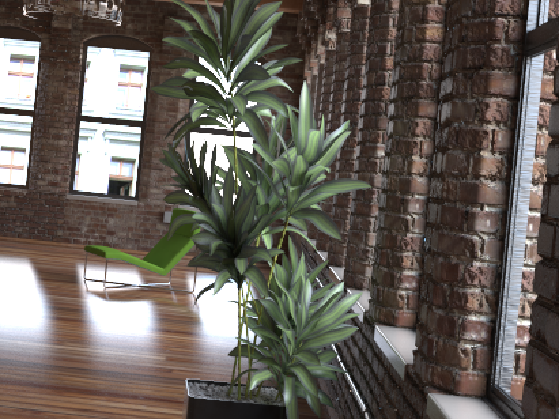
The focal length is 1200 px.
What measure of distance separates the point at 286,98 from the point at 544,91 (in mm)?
12585

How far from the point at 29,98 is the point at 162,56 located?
6.22ft

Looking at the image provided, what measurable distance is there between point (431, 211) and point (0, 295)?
267 inches

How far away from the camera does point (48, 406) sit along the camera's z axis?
19.4ft

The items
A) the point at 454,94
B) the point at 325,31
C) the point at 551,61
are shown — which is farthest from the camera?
the point at 325,31

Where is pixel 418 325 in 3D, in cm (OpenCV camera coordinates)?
(43, 36, 381)

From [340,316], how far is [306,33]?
9160 mm

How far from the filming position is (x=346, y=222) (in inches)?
311

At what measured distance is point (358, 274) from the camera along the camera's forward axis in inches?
255

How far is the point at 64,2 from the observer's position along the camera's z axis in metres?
9.06

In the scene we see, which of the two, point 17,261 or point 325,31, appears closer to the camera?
point 325,31

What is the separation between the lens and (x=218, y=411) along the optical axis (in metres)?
5.00

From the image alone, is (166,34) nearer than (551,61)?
No

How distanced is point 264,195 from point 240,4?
2.90ft

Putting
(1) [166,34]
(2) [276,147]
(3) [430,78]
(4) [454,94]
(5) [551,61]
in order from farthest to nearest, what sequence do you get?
(1) [166,34] → (2) [276,147] → (3) [430,78] → (4) [454,94] → (5) [551,61]

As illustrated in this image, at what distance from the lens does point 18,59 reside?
51.9 ft

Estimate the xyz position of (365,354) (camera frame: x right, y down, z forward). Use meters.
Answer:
(0.37, 0.63, 5.31)

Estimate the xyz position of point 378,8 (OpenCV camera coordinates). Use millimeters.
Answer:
(528, -1074, 6485)

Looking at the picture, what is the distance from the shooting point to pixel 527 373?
2.40 meters

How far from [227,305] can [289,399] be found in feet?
20.2

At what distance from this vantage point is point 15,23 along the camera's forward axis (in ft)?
51.1

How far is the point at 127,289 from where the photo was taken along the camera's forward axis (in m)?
11.5

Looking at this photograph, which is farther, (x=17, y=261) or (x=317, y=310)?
(x=17, y=261)
